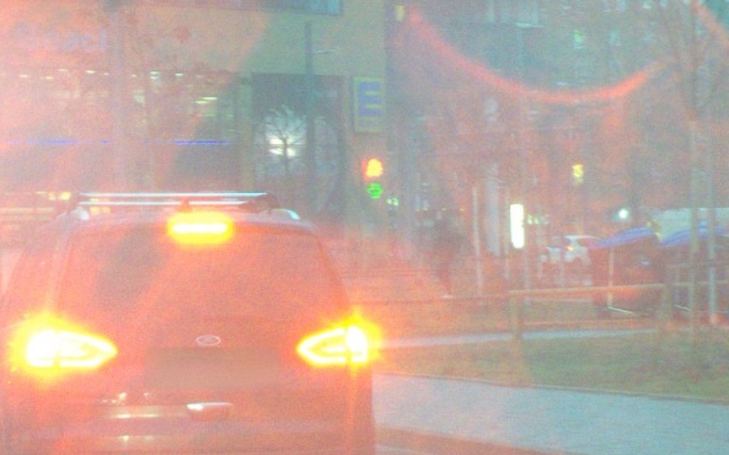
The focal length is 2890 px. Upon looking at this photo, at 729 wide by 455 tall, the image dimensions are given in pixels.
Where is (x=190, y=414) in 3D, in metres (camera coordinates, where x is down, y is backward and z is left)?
(0.86, -13.27, 0.80)

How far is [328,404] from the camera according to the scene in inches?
527

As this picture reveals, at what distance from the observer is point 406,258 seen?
1351cm

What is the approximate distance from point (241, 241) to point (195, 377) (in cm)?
71

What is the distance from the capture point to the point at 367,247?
13.4 metres

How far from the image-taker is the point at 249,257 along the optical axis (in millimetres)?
13364

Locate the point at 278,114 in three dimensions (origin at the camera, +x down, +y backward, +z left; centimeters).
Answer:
(-52, -1341, 40)

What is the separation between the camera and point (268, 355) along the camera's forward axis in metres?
13.3

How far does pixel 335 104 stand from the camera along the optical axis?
43.8 feet

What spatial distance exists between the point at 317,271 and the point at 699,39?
15.1 m

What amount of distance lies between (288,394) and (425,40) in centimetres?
176

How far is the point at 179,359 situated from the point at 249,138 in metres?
1.07

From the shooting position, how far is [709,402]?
24.9m

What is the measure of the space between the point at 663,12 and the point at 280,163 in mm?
14880

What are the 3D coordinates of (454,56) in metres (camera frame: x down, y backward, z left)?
(-0.80, -13.60, -0.42)

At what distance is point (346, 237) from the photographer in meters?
13.4

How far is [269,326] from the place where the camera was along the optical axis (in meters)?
13.4
